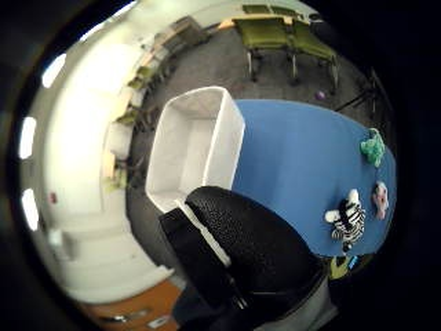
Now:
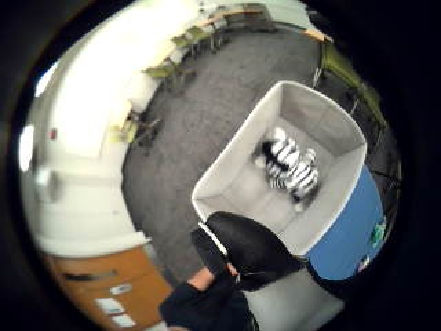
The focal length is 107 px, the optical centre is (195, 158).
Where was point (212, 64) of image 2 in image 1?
[169, 93]
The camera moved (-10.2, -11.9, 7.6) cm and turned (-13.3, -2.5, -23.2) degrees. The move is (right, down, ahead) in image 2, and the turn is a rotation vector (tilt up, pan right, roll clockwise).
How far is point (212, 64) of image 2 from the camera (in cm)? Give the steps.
In image 1: (169, 93)
Lens distortion: too large to triangulate
Depth by eye ≈ 138.8 cm
